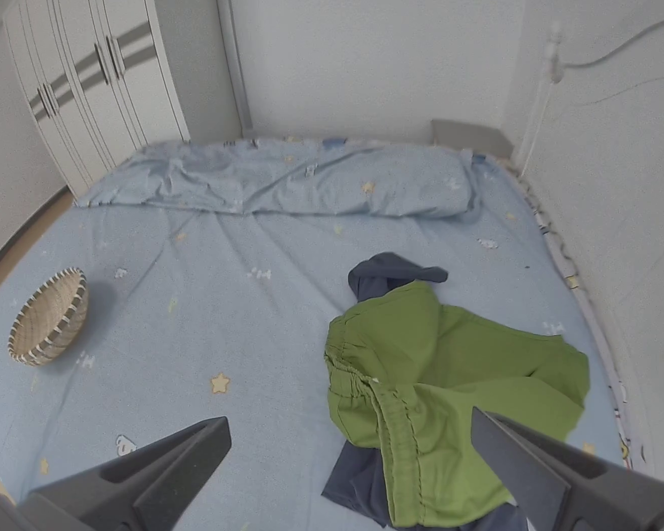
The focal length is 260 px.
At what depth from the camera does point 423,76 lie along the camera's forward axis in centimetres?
118.6

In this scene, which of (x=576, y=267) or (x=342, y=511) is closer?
(x=342, y=511)

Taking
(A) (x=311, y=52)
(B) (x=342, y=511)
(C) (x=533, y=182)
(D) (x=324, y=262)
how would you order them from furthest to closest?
(A) (x=311, y=52), (C) (x=533, y=182), (D) (x=324, y=262), (B) (x=342, y=511)

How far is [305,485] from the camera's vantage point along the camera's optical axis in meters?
0.272

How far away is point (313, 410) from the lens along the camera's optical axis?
34.7 centimetres

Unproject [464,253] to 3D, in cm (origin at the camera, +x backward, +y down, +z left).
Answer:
(-56.1, -3.2, -30.4)

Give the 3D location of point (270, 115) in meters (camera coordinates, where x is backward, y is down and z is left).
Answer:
(-1.540, -0.960, 0.396)

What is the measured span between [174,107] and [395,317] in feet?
4.653

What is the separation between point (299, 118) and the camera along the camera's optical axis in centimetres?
151.8

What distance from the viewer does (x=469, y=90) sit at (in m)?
1.173

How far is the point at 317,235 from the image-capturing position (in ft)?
2.058

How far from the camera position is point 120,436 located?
30.6 cm

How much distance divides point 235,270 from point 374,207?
369 millimetres

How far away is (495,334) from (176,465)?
0.488m

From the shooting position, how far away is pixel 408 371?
32.1 centimetres

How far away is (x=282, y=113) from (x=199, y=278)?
1.382 m

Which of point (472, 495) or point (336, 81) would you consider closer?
point (472, 495)

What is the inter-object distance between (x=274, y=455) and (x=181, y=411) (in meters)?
0.169

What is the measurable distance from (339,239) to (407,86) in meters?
1.185

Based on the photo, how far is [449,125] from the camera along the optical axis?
1.253 m

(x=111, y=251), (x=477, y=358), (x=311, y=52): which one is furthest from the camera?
(x=311, y=52)

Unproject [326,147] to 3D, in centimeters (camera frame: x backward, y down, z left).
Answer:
(-84.5, -39.6, 2.0)

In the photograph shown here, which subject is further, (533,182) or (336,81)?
(336,81)
